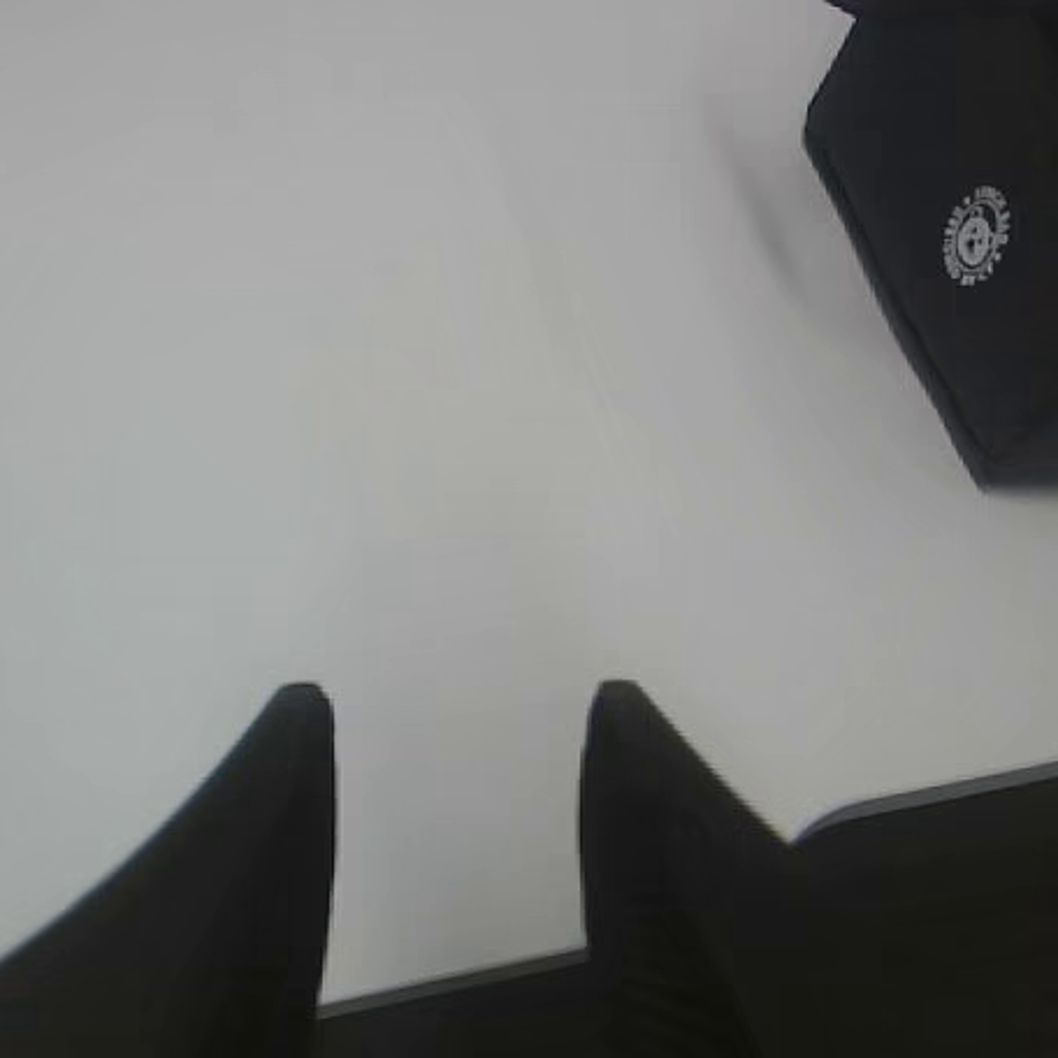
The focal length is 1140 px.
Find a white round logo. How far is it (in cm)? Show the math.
Pixel: (980, 228)
Endpoints: (955, 278), (999, 191)
Size in the image = sqrt((999 - 955)**2 + (278 - 191)**2) = 97 px
True size ~ 3.4 cm
Depth = focal length * true size / size in the image = 1140 * 3.4 / 97 = 40.0 cm
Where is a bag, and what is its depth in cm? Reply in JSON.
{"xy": [996, 112], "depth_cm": 37.7}
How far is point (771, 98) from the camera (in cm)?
57.4
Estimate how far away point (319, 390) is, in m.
0.476
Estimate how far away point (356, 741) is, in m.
0.387
